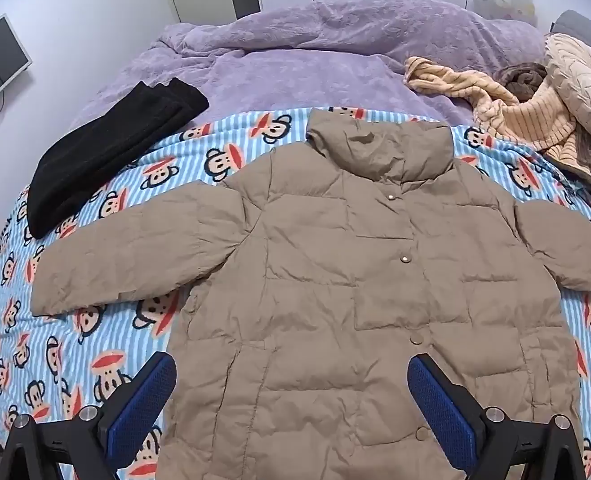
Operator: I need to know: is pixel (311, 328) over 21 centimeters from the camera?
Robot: yes
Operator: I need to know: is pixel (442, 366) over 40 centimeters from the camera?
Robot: no
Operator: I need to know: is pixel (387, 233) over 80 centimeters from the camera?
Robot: no
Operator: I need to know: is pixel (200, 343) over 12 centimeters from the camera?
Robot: yes
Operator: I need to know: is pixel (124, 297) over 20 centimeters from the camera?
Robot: yes
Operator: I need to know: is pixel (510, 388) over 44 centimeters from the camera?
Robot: no
